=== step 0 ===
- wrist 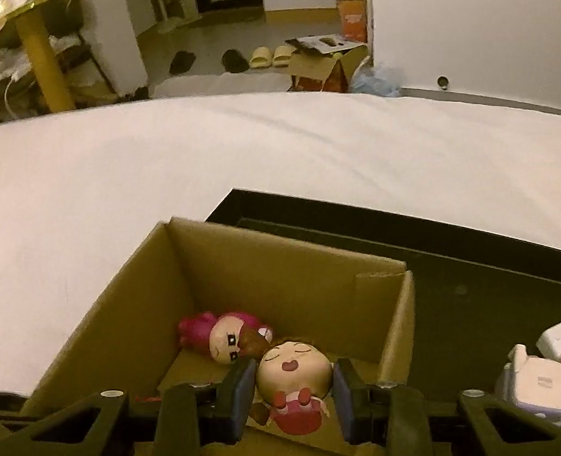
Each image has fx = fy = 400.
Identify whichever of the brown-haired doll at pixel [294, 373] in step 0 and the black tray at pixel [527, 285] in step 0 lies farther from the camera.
Between the brown-haired doll at pixel [294, 373] in step 0 and the black tray at pixel [527, 285] in step 0, the object deeper in the scene is the black tray.

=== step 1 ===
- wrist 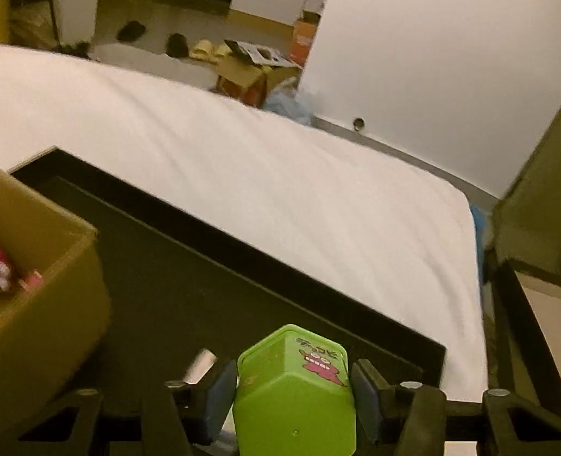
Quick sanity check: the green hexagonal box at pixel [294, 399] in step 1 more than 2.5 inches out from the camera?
Yes.

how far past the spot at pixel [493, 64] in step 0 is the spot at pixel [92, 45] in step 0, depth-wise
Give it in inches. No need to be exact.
The depth of the spot at pixel [92, 45] in step 0 exceeds that of the spot at pixel [493, 64] in step 0 by 11 inches.

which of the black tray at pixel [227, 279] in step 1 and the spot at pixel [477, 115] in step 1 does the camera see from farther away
Between the black tray at pixel [227, 279] in step 1 and the spot at pixel [477, 115] in step 1, the more distant from the lens is the spot at pixel [477, 115] in step 1.

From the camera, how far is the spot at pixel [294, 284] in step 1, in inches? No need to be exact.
Relative to the camera, the spot at pixel [294, 284] in step 1 sits at a depth of 13 inches.

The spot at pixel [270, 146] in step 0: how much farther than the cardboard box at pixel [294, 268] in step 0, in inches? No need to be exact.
The range offset of the spot at pixel [270, 146] in step 0 beyond the cardboard box at pixel [294, 268] in step 0 is 10 inches.

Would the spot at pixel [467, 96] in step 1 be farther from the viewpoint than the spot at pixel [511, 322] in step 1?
Yes.

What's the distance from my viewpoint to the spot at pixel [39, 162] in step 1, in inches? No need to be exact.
In camera coordinates, the spot at pixel [39, 162] in step 1 has a depth of 14 inches.

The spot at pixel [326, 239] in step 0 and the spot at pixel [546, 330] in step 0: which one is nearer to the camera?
Comparing the spot at pixel [326, 239] in step 0 and the spot at pixel [546, 330] in step 0, the smaller distance from the camera belongs to the spot at pixel [546, 330] in step 0.

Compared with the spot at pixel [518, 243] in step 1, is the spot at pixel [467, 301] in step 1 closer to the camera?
Yes.

